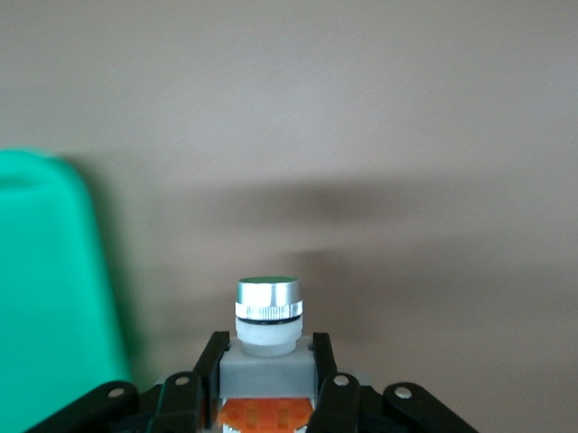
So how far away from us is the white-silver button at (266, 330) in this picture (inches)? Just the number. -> 5.3
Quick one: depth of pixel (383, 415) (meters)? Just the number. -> 0.106
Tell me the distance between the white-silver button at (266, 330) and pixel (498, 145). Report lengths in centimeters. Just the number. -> 18.5
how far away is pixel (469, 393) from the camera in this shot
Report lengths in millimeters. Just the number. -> 250
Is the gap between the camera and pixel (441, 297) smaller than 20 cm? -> No
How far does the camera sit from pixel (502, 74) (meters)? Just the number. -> 0.210
